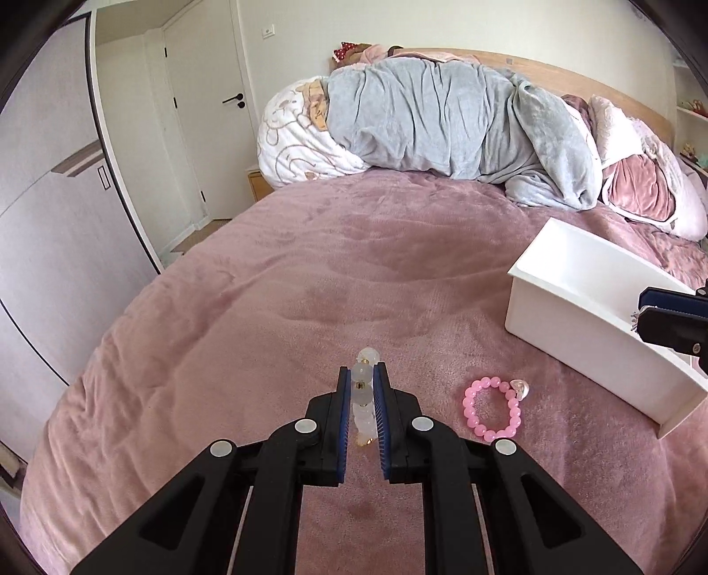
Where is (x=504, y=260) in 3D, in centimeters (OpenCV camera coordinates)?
(26.0, -7.9, 42.3)

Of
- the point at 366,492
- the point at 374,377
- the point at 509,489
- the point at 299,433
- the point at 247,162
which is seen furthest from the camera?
the point at 247,162

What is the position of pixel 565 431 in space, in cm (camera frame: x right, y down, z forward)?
(21.9, 13.2, 20.0)

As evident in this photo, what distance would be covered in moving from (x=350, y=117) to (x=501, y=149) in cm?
44.8

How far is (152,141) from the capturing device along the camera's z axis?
140.2 cm

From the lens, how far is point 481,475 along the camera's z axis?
63 mm

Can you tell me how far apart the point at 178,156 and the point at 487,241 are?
95.79 inches

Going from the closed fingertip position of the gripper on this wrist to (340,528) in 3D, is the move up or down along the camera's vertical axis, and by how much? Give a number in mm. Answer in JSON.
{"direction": "down", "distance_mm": 155}

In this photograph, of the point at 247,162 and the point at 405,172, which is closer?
the point at 405,172

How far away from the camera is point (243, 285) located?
424 millimetres

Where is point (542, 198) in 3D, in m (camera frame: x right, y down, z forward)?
(0.486, -0.279, 0.549)

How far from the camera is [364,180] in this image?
0.768 metres

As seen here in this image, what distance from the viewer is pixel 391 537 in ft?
0.539

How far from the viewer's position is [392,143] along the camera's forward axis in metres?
0.695

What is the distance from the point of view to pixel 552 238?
1.075 ft

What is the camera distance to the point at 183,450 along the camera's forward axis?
0.221 metres

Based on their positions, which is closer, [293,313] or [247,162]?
[293,313]

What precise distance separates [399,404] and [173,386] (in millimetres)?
323

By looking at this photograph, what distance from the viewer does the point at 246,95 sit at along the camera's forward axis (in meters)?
1.284

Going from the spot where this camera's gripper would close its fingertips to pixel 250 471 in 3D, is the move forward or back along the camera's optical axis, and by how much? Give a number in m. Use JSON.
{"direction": "back", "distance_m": 0.066}

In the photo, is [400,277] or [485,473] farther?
[400,277]

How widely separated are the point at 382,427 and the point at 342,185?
2.538 ft

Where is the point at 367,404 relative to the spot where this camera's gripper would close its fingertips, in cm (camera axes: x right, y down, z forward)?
(0.5, 0.8, -1.7)

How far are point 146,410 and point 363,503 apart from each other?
0.283 meters

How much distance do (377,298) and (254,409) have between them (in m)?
0.225

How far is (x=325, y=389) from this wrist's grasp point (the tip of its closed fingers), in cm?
16.5

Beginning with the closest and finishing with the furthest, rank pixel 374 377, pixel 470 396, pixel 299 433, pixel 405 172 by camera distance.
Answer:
pixel 299 433, pixel 374 377, pixel 470 396, pixel 405 172
